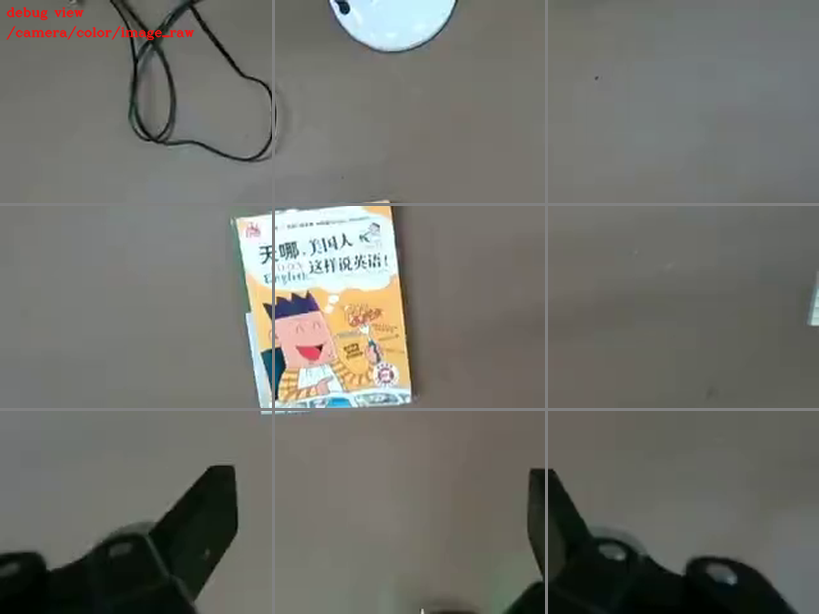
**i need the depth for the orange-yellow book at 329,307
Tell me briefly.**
Its depth is about 57.5 cm.

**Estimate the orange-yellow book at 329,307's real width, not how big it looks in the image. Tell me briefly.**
Around 18.4 cm across.

